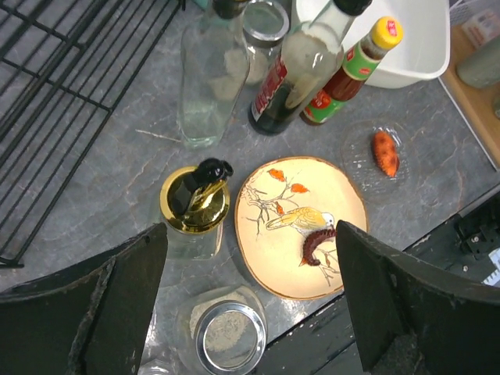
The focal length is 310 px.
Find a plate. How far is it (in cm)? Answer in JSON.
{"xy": [292, 197], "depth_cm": 44.3}
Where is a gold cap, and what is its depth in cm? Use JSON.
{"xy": [386, 33], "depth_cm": 31.5}
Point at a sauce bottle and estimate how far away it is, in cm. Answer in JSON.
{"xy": [365, 55], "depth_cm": 34.2}
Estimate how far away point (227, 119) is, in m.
0.357
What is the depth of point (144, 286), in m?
0.116
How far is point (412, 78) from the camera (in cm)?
47.4
